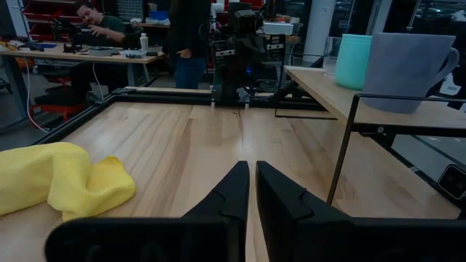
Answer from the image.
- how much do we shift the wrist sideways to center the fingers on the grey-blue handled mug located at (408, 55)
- Roughly 203 mm to the right.
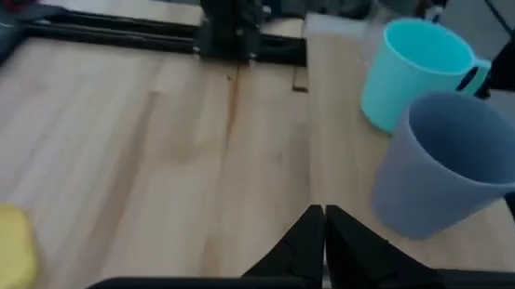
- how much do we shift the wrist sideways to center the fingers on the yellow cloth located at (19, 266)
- Roughly 309 mm to the left.
